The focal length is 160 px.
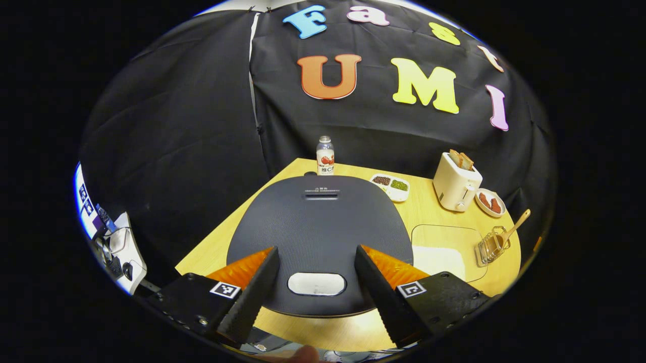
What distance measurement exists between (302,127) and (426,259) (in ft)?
2.379

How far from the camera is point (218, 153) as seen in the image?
2.265 ft

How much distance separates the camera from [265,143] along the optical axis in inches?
35.17

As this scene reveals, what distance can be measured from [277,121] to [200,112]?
1.355 feet

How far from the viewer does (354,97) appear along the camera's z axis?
22.97 inches

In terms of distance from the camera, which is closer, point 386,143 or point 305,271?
point 305,271

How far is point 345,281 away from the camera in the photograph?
0.399 ft

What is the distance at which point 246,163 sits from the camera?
0.861 meters

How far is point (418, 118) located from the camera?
0.539 m

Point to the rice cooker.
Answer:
(319, 237)

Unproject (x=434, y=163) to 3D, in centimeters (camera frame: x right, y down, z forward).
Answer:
(51.5, -10.3, 60.2)

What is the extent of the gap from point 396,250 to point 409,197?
0.368 m

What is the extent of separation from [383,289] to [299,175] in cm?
55.3

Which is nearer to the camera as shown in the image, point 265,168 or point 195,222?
point 195,222

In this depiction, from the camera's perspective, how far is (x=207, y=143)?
24.25 inches

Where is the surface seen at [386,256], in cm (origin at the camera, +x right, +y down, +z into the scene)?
(5.7, 7.3, 12.0)

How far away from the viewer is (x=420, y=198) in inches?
17.42

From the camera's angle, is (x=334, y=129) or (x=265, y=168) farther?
(x=265, y=168)
